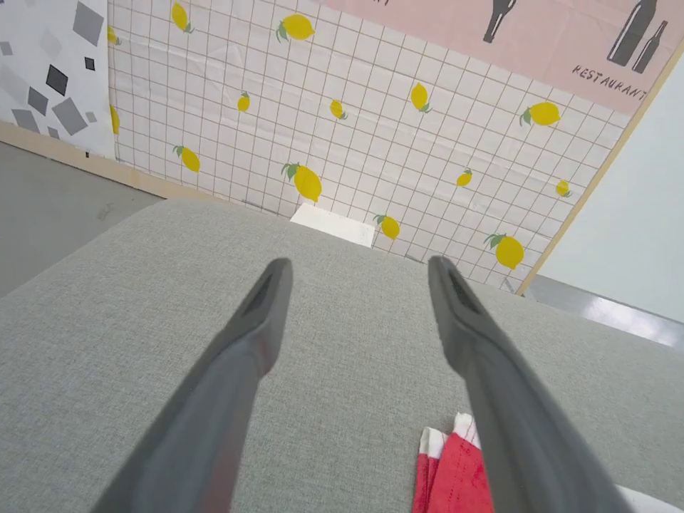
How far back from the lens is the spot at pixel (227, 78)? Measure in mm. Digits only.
843
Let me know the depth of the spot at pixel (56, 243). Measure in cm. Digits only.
83.0
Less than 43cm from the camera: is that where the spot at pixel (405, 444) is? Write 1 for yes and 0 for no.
1
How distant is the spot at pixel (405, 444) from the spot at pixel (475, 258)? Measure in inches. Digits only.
32.3
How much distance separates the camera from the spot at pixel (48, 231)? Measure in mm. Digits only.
857
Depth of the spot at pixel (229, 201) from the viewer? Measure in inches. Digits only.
40.2
